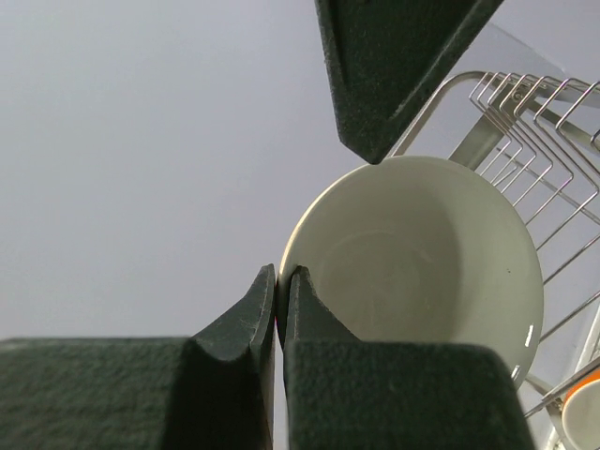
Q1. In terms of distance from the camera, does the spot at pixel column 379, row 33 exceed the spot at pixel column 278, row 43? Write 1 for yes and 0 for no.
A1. 0

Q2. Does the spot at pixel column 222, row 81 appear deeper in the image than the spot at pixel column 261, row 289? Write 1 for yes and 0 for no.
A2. 1

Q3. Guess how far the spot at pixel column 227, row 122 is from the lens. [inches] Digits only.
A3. 21.0

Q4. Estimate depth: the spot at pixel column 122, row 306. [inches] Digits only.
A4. 18.8

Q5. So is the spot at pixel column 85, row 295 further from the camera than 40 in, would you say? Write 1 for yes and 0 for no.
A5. 0

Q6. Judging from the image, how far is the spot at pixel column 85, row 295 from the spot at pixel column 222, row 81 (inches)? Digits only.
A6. 13.9

